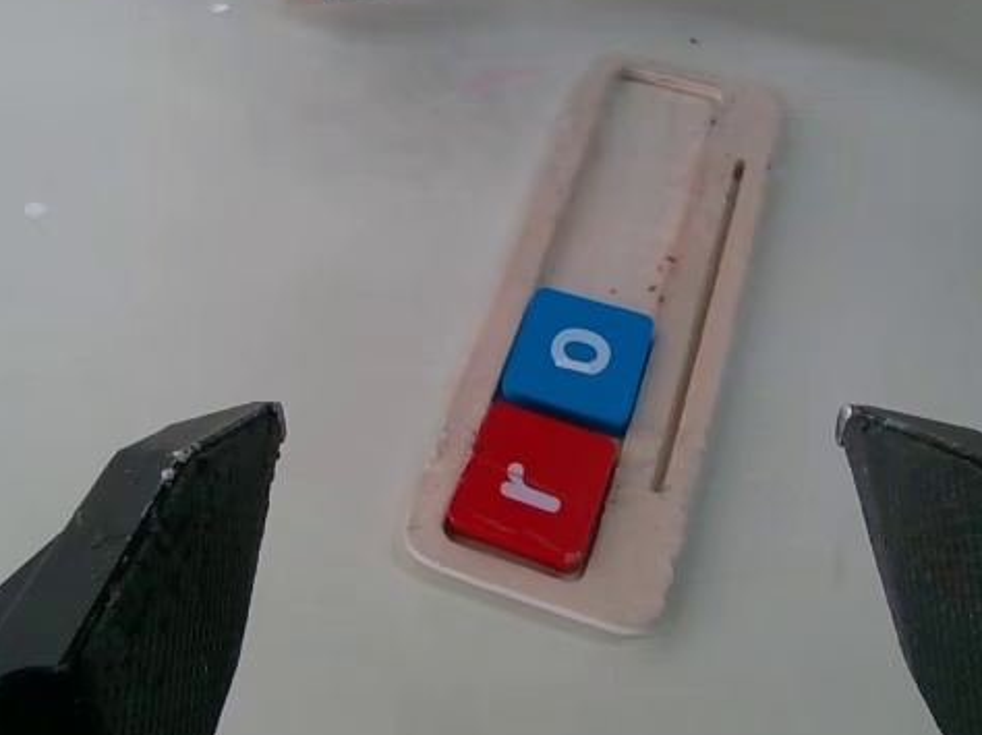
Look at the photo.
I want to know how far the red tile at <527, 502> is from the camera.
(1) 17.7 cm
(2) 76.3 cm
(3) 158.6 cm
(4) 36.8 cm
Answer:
1
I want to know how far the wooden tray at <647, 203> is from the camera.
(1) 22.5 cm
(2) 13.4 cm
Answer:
1
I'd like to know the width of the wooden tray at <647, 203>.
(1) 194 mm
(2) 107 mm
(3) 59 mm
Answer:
3
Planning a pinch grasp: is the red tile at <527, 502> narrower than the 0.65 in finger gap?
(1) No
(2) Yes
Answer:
1
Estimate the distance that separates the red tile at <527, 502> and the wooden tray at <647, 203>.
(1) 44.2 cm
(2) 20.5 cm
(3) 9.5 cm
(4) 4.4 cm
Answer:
3
